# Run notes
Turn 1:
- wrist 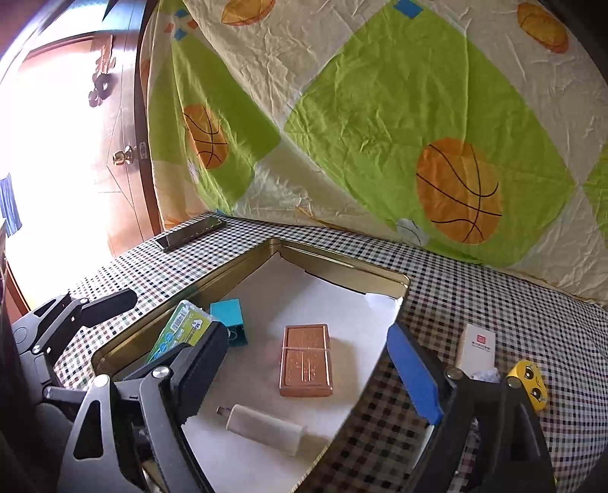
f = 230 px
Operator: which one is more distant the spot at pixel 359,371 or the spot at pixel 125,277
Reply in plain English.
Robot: The spot at pixel 125,277 is the more distant one.
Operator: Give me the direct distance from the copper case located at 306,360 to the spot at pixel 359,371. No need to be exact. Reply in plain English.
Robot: Close to 50mm.
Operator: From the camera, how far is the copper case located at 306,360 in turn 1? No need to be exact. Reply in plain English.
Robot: Depth: 184mm.
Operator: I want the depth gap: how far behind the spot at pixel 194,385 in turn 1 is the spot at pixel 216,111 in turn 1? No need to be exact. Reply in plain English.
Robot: My estimate is 321mm.
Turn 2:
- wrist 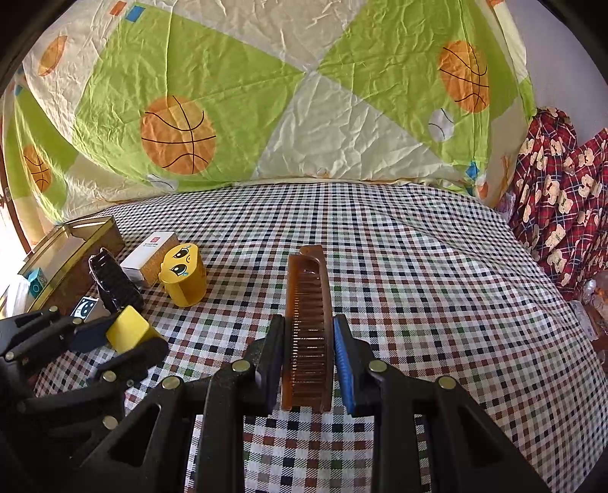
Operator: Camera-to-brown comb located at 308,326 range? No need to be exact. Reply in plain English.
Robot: Maybe 114mm.
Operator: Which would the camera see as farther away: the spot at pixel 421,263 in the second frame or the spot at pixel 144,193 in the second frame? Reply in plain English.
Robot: the spot at pixel 144,193 in the second frame
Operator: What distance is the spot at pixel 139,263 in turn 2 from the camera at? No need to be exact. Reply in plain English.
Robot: I'd estimate 202mm.
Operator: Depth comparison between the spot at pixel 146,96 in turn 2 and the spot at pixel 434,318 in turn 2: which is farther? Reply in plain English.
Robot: My answer is the spot at pixel 146,96 in turn 2.
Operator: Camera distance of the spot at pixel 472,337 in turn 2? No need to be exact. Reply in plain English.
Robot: The spot at pixel 472,337 in turn 2 sits about 155mm away.
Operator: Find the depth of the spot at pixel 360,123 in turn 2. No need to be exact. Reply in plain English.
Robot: Roughly 334mm from the viewpoint.
